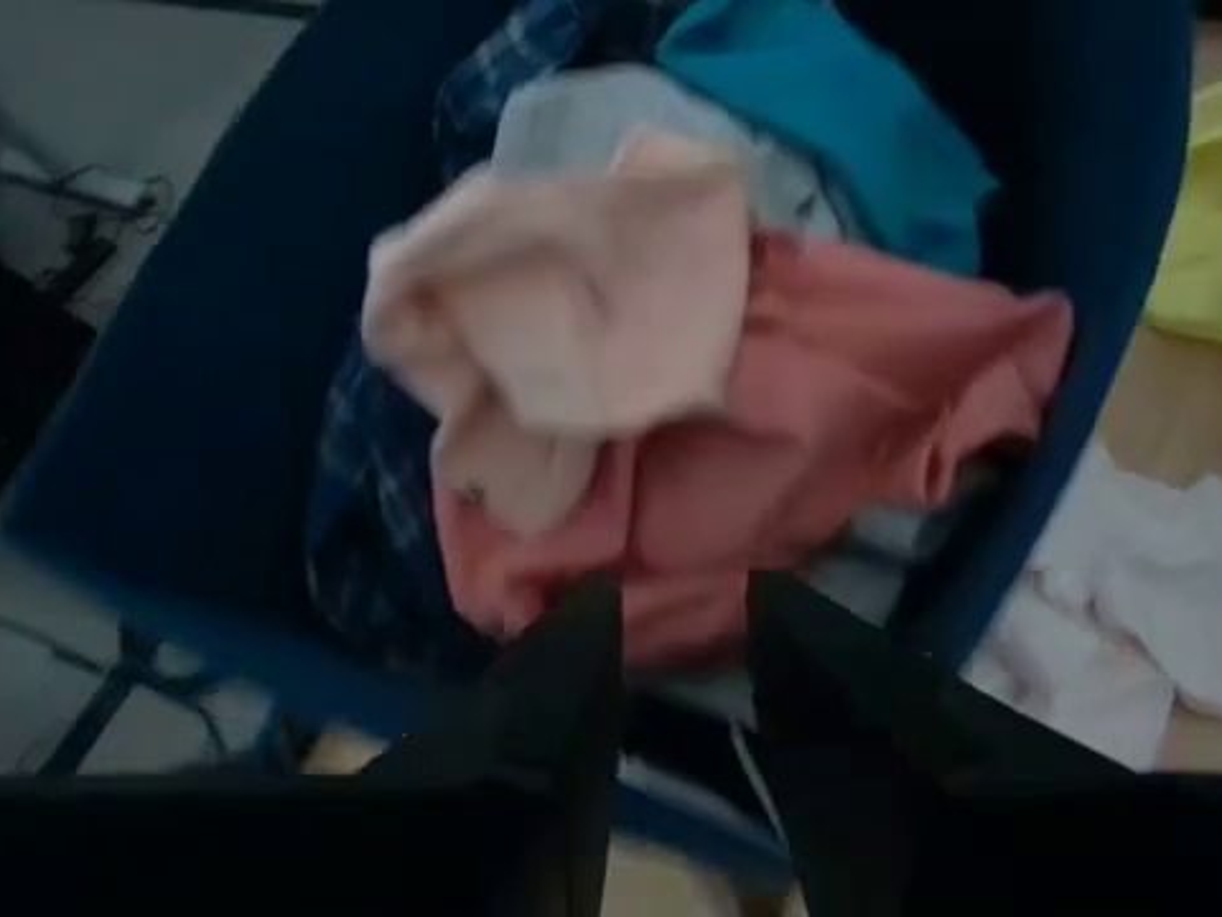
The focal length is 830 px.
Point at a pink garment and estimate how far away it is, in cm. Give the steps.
Pixel: (897, 357)
Endpoints: (489, 633), (976, 280)
Size in the image = √((976 − 489)² + (633 − 280)²) = 601 px
True size ≈ 18.1 cm
Depth = focal length × true size ÷ size in the image = 830 × 18.1 ÷ 601 = 25.0 cm
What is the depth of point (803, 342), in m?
0.244
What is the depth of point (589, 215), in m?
0.240
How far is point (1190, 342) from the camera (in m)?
0.442
